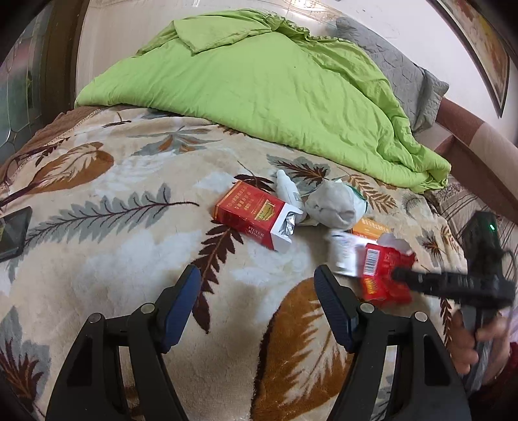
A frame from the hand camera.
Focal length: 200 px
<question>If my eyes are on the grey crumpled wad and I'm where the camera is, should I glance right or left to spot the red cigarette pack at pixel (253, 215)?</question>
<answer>left</answer>
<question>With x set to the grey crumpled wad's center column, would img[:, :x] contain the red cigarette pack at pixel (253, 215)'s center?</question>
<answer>yes</answer>
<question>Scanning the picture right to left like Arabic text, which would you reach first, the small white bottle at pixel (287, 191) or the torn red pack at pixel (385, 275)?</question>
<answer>the torn red pack</answer>
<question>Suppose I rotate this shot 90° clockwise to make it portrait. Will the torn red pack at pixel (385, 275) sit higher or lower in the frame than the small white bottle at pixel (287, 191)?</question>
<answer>lower</answer>
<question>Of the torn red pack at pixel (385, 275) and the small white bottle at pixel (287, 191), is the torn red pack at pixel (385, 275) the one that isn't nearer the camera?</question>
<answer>no</answer>
